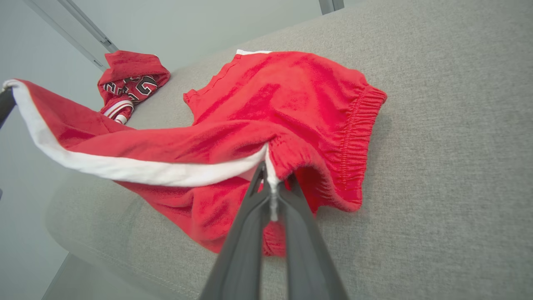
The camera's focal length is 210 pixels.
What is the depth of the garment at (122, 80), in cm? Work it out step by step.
Physical size ~ 14.5 cm
Endpoints: (103, 100), (149, 54)
Size in pixels = sqrt((149 - 103)**2 + (100 - 54)**2) = 65 px
Distance from the camera = focal length * physical size / size in pixels = 210 * 14.5 / 65 = 46.8 cm
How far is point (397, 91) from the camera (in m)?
0.18
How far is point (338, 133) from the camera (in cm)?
15.8
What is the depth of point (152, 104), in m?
0.43
